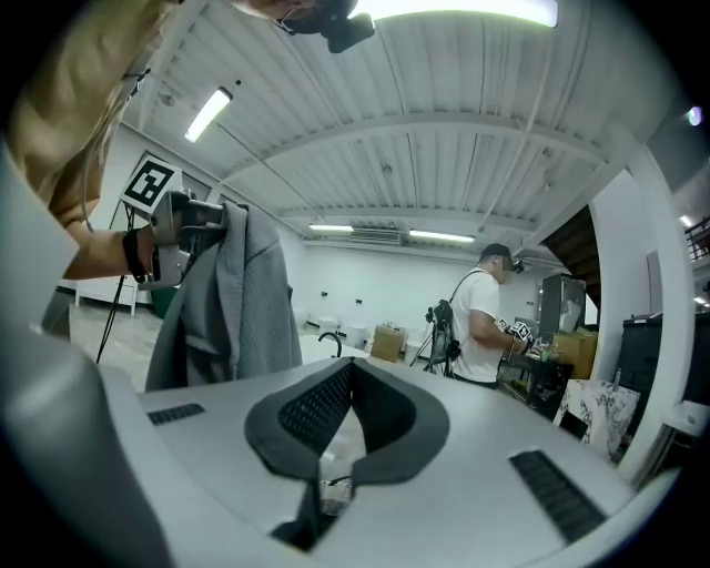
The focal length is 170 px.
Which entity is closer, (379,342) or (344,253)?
(379,342)

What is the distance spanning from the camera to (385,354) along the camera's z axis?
3.21 meters

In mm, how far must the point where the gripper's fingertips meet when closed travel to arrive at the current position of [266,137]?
2771

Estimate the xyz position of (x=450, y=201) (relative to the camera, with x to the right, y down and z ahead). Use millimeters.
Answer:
(1493, -1206, 2250)

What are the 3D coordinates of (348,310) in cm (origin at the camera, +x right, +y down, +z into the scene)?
(-15.4, 84.1, 447.4)

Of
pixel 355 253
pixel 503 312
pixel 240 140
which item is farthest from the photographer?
pixel 355 253

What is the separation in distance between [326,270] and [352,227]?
6.037 feet

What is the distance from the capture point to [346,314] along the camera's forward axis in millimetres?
4474

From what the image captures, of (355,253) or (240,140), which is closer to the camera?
(240,140)

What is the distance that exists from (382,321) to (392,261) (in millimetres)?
1555

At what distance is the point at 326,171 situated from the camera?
2300mm

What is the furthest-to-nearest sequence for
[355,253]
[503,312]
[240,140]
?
[355,253]
[503,312]
[240,140]

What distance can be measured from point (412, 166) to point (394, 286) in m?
2.81

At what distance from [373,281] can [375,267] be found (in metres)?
0.36

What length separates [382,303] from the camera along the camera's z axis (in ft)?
13.67

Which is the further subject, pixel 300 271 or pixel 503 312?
pixel 300 271

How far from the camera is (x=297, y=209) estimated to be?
12.282 feet

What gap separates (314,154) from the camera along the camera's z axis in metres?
1.98

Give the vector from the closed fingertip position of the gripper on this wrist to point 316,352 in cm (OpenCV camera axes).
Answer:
(-41.0, 75.3, 162.4)

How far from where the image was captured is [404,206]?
108.79 inches

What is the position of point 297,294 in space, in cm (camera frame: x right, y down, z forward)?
(-181.7, 49.6, 518.8)

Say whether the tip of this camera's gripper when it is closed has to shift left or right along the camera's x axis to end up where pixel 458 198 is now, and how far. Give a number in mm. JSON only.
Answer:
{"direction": "right", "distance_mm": 1552}

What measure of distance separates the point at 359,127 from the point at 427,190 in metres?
1.36

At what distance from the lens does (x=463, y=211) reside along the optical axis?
234.7cm

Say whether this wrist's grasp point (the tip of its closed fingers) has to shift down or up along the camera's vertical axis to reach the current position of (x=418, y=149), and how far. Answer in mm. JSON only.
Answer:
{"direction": "up", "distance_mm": 1536}

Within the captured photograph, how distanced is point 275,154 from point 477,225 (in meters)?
3.21

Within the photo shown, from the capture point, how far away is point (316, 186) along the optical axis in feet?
9.04
